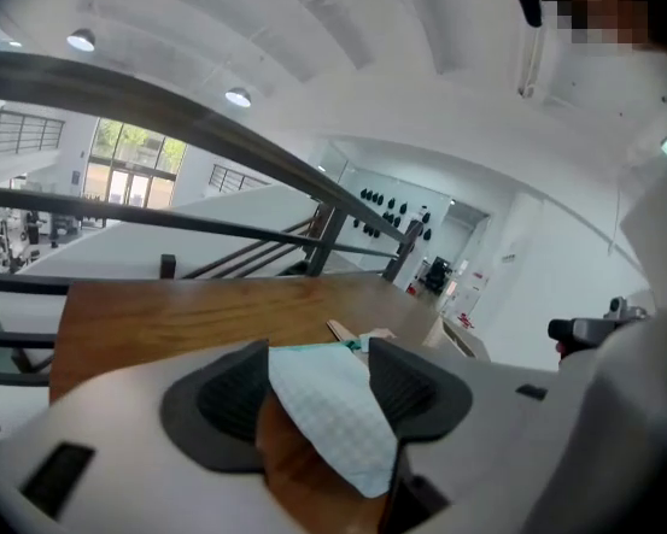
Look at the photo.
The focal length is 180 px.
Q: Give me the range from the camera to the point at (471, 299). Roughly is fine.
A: 2.6m
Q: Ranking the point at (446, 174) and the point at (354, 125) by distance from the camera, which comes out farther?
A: The point at (446, 174)
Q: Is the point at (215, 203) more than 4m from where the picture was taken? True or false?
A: False
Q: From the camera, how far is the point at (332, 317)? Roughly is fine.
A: 0.4m
